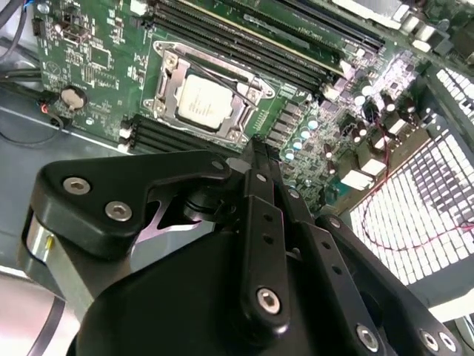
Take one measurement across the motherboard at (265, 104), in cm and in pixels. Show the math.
Physical span ≈ 31.8 cm
Edges: (53, 104), (415, 104)
Span in pixels = 415 − 53 = 362 px
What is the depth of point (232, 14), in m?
0.18
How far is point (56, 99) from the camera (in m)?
0.27
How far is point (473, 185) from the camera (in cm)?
17.0
